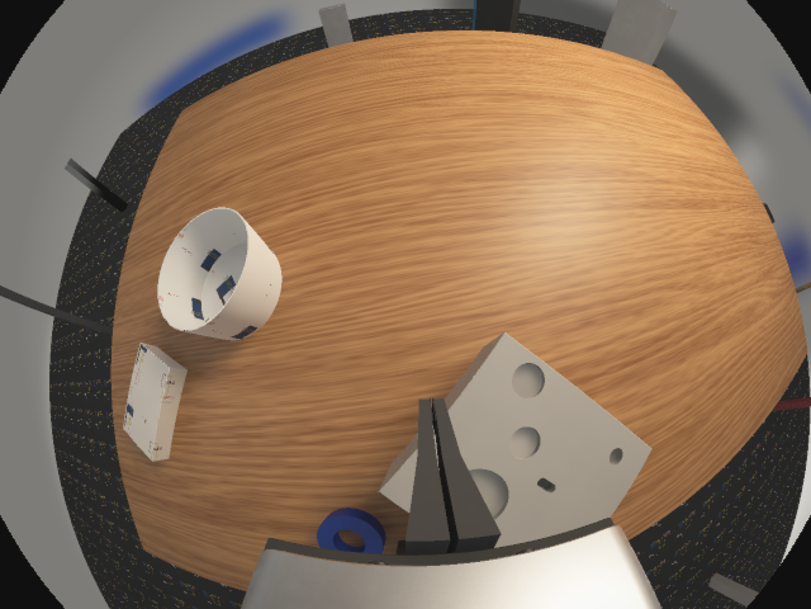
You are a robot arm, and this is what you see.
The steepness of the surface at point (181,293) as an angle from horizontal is 86°.
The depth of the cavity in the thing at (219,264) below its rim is 7 cm.
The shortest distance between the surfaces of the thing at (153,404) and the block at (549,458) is 27 cm.
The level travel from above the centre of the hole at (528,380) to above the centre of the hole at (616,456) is 10 cm.
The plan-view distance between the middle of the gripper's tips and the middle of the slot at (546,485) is 11 cm.
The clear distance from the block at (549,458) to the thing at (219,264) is 19 cm.
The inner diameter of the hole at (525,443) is 2 cm.
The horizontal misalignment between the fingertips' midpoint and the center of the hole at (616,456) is 15 cm.
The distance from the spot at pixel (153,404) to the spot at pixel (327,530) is 25 cm.
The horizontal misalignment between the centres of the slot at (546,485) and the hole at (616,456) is 6 cm.
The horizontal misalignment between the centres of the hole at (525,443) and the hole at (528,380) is 4 cm.
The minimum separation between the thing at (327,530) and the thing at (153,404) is 22 cm.
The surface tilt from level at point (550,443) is 0°.
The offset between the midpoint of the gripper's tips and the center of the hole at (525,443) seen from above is 7 cm.
